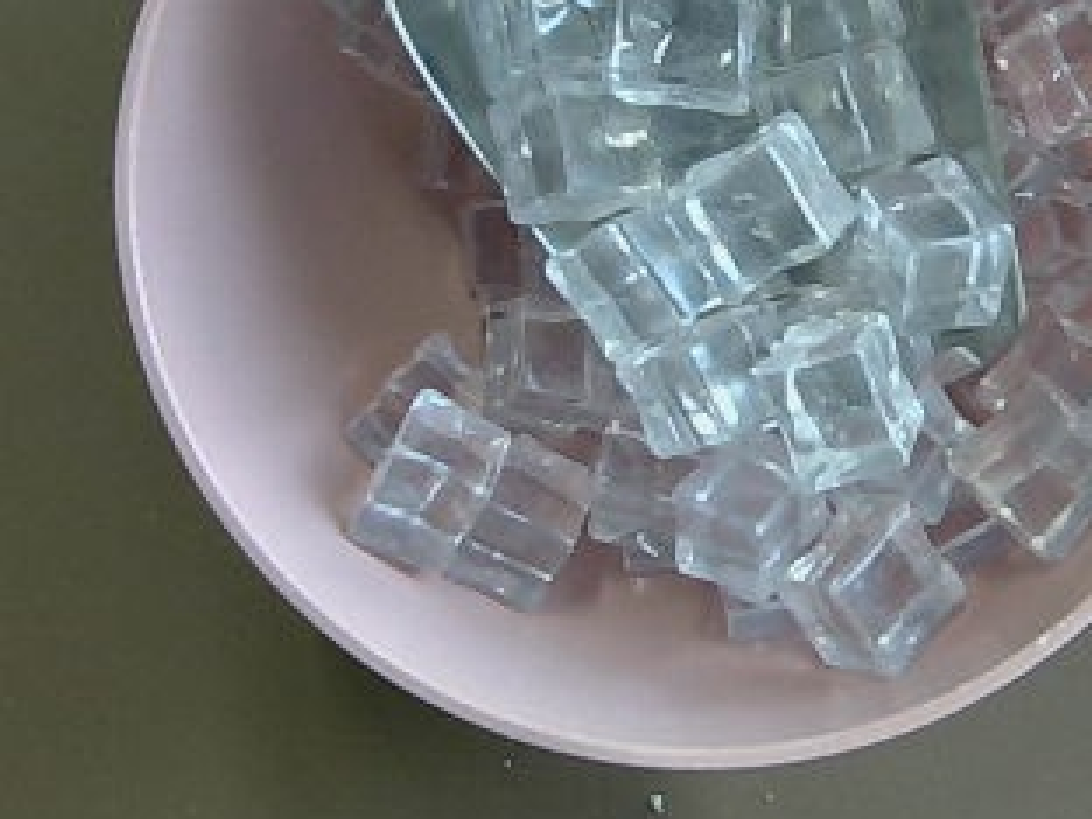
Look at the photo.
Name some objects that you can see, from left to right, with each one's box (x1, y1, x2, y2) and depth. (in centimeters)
1. clear ice cube: [346, 388, 511, 570], 29.9 cm
2. clear ice cube: [346, 332, 483, 466], 32.3 cm
3. clear ice cube: [441, 434, 595, 609], 30.5 cm
4. clear ice cube: [676, 444, 826, 598], 28.7 cm
5. clear ice cube: [756, 42, 938, 178], 28.1 cm
6. clear ice cube: [763, 312, 924, 490], 27.4 cm
7. clear ice cube: [777, 494, 966, 676], 28.7 cm
8. clear ice cube: [861, 154, 1015, 332], 27.8 cm

